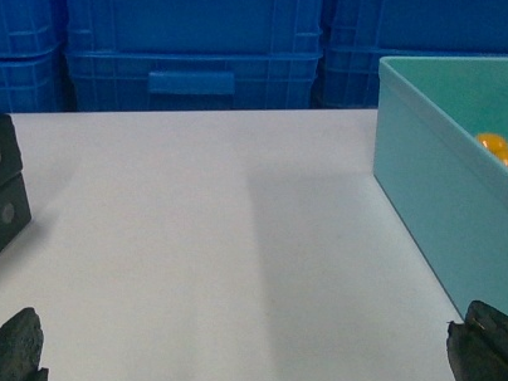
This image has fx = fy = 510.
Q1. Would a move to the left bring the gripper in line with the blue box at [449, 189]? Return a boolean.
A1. False

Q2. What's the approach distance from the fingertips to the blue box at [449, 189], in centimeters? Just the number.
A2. 18.2

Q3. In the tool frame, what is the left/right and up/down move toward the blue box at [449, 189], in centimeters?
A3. 13.2 right, 7.5 down

